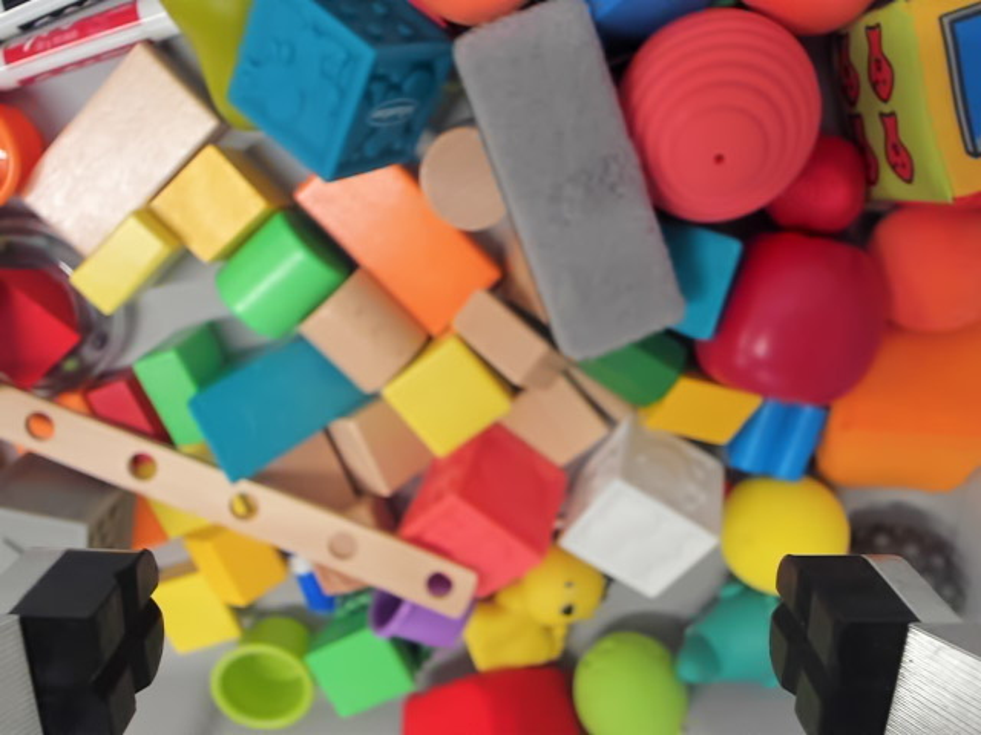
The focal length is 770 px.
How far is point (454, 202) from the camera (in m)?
0.329
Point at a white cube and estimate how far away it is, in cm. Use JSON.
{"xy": [646, 504], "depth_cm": 34.8}
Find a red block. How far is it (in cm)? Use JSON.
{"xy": [485, 506], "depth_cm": 35.1}
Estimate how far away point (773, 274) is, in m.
0.320
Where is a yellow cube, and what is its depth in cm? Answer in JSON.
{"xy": [448, 394], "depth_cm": 35.8}
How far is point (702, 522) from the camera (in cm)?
35.0
